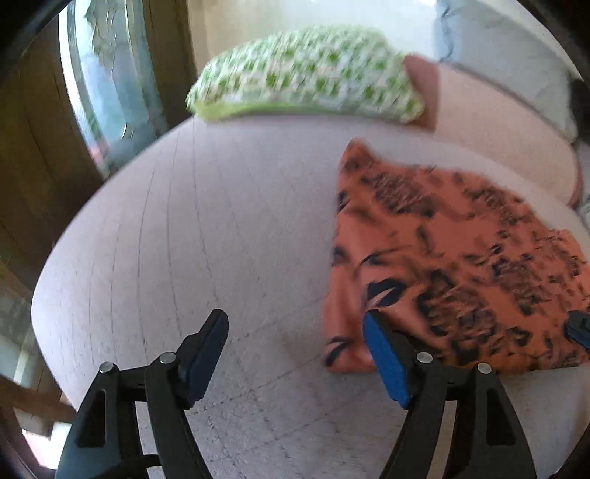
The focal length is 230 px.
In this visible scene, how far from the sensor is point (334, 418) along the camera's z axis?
0.105 metres

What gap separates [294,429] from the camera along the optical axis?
0.102 m

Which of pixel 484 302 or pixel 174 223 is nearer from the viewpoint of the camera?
pixel 484 302

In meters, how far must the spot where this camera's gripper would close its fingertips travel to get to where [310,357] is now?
0.032

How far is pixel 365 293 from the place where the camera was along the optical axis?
122mm

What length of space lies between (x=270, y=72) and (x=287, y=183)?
27.5 cm

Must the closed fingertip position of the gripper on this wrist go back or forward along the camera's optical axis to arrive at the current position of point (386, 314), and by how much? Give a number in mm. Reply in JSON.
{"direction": "back", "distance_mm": 19}

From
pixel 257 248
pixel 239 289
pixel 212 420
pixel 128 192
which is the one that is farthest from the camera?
pixel 128 192

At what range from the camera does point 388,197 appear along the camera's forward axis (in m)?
0.188

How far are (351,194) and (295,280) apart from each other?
0.279 ft

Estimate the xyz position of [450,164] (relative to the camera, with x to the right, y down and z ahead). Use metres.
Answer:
(0.282, -0.159, 0.313)

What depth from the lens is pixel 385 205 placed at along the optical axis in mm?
178

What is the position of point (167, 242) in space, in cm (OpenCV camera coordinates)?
(-12.2, -1.0, 19.4)

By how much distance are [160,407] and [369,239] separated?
0.144m

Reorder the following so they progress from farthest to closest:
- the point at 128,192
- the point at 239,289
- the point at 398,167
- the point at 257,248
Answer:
the point at 128,192
the point at 398,167
the point at 257,248
the point at 239,289

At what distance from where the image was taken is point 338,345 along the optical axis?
11.2cm

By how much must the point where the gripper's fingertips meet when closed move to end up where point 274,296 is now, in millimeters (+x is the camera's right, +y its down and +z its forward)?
(-13, -4, 27)

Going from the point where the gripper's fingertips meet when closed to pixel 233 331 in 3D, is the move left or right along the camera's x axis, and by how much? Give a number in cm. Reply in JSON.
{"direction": "left", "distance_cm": 4.0}

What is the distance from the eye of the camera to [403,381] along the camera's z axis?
6.3cm

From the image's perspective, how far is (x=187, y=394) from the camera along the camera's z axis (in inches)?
2.39

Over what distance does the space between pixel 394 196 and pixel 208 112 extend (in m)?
0.418

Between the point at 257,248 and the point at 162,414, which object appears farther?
the point at 257,248

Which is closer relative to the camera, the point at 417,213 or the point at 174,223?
the point at 417,213

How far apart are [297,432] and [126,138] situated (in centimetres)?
90.3

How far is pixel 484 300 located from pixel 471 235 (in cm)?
7.7

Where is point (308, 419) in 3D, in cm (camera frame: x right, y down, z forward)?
(0.8, 9.7, 10.6)

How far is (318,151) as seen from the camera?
304 mm
